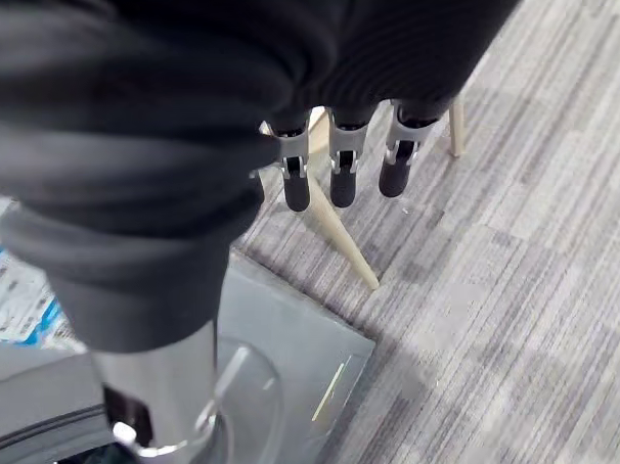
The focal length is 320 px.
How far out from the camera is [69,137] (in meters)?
0.043

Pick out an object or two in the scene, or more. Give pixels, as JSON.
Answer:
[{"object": "chair leg", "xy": [345, 245]}]

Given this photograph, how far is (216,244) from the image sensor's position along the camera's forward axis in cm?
6.0

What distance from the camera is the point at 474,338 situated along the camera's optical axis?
0.505m

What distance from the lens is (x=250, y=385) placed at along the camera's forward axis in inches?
10.69

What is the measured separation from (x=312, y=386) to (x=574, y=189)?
1.701 ft

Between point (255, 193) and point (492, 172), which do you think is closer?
point (255, 193)

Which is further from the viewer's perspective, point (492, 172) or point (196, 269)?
point (492, 172)

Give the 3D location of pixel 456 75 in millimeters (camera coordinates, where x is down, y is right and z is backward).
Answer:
(-39, 36, -85)

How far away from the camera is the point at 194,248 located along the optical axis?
0.056 m

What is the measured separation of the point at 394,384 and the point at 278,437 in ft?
0.784

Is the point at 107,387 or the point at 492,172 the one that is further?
the point at 492,172

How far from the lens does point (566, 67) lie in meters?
0.644

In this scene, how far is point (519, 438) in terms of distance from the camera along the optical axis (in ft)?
1.441

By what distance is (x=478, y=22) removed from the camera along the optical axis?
0.223 feet

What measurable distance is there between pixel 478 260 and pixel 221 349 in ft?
1.547

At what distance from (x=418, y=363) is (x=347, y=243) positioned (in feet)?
0.762

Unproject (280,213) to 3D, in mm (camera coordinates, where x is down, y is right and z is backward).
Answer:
(-44, -68, -748)
